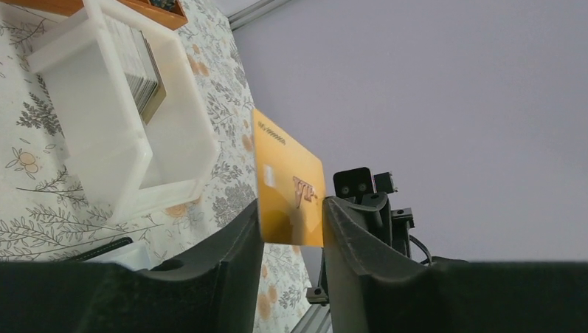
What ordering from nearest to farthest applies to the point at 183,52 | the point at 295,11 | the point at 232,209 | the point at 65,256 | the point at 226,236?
the point at 226,236, the point at 65,256, the point at 183,52, the point at 232,209, the point at 295,11

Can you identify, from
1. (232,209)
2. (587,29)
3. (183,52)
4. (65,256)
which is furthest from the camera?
(587,29)

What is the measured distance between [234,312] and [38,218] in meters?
0.224

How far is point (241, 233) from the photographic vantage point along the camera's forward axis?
10.1 centimetres

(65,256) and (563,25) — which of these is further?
(563,25)

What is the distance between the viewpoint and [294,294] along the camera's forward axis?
585 millimetres

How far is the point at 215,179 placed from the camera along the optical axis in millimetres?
474

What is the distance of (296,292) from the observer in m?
0.600

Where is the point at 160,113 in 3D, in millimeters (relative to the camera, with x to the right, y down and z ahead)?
(-147, -58, 350)

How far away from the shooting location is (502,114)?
2.114 feet

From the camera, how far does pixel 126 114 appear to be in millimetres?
235

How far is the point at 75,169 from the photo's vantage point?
0.836ft

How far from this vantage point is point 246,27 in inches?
33.34

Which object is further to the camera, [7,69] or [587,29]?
[587,29]

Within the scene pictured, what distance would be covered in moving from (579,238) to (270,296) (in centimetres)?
59.0

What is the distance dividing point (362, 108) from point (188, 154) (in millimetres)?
492

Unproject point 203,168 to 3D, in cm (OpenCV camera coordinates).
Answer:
(-9.9, 0.2, 34.7)

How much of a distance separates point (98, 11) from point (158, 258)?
224 mm

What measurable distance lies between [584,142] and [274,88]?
0.662m

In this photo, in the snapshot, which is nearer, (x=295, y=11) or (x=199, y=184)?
(x=199, y=184)

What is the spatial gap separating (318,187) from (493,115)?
24.85 inches

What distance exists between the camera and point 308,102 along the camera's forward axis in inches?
30.59

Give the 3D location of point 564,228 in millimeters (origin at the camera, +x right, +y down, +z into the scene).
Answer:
(521, 120, 596)
